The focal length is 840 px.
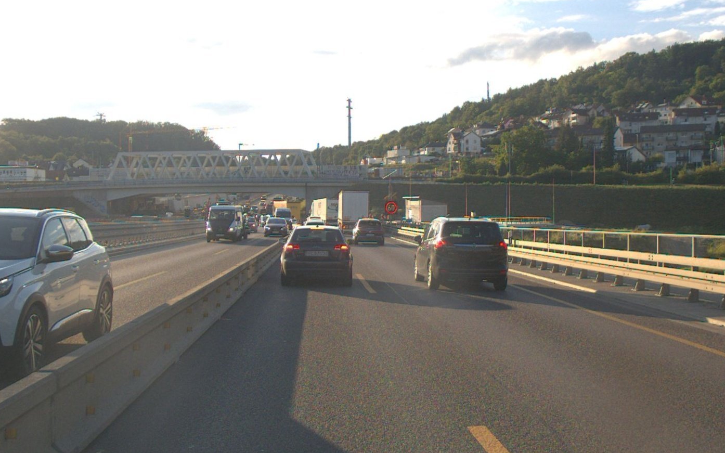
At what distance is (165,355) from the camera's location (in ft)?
27.6

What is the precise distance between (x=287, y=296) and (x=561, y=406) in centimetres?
1058

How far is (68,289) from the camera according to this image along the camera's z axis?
8760 mm

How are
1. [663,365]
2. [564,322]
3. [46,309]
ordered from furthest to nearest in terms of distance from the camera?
[564,322]
[663,365]
[46,309]

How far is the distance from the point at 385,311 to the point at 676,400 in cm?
728

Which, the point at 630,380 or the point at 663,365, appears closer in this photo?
the point at 630,380

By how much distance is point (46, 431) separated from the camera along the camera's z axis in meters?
4.75

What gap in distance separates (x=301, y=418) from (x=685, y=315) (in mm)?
10086

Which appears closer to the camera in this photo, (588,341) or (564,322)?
(588,341)

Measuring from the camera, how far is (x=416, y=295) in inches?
701

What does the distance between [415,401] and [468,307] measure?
8328 mm

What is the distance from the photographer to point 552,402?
732 centimetres

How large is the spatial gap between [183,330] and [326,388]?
260cm

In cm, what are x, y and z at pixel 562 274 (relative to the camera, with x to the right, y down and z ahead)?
(562, 130, 2383)

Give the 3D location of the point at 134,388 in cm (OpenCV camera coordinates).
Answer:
(-186, 126, 681)

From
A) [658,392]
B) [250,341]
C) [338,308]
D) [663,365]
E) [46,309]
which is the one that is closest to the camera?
[658,392]

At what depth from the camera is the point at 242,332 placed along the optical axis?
1152cm

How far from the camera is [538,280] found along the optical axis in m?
23.2

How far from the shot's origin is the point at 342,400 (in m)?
7.21

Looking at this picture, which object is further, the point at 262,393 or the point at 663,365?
the point at 663,365

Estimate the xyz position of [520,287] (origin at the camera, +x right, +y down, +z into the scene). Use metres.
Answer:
(3.77, 1.39, 20.19)

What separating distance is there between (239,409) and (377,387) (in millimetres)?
1486

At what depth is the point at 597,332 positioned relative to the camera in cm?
1228
